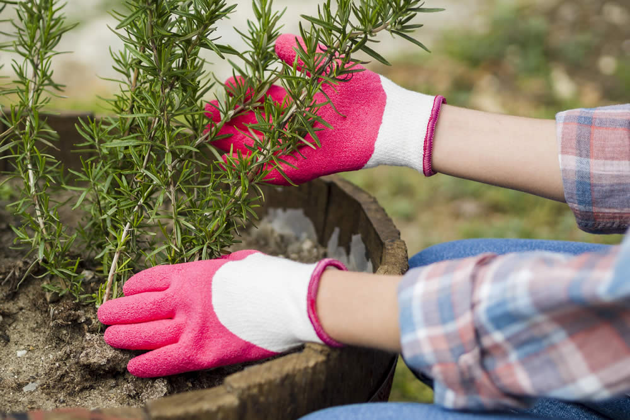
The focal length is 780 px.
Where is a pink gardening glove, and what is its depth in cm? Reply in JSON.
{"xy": [215, 313], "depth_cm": 66.8}
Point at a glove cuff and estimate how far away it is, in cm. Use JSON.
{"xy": [406, 129], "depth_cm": 78.5}
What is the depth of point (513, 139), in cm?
75.7
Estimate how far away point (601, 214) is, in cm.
73.7
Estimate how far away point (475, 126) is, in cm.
77.2
